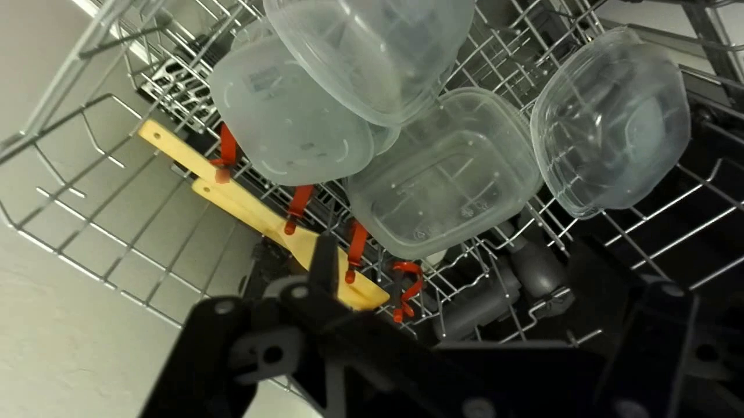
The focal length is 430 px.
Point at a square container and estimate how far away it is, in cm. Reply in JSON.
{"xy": [450, 183], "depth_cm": 42.0}
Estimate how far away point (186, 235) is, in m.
0.475
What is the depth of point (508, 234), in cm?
54.5
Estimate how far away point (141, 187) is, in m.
0.474
